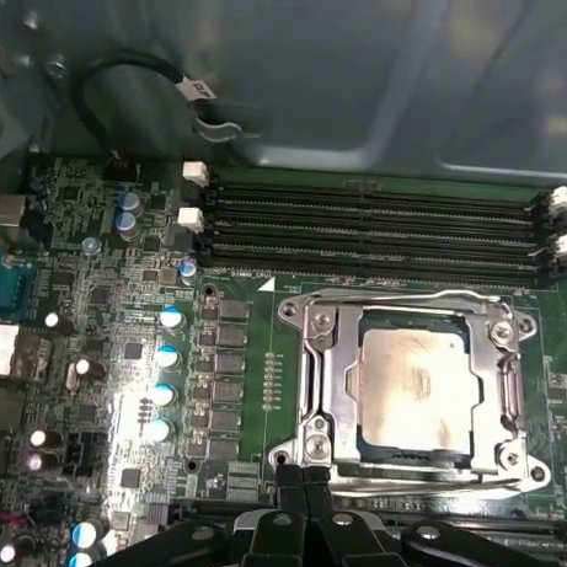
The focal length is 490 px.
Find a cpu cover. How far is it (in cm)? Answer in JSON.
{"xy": [329, 370], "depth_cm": 18.1}
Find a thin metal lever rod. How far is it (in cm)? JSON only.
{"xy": [433, 486], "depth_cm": 17.4}
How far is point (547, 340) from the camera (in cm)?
19.2
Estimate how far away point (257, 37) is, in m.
0.148
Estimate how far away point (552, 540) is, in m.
0.169
